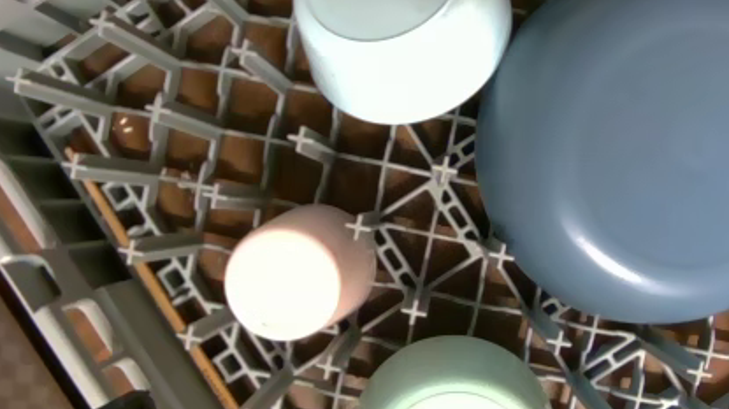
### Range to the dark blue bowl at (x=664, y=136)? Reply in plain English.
The range from the camera to the dark blue bowl at (x=664, y=136) is 10 in.

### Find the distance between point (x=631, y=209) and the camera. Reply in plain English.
The camera sees point (x=631, y=209) at a depth of 10 in.

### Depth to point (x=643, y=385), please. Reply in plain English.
The distance between the lens and point (x=643, y=385) is 14 in.

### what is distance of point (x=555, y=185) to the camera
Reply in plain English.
In camera coordinates, point (x=555, y=185) has a depth of 11 in.

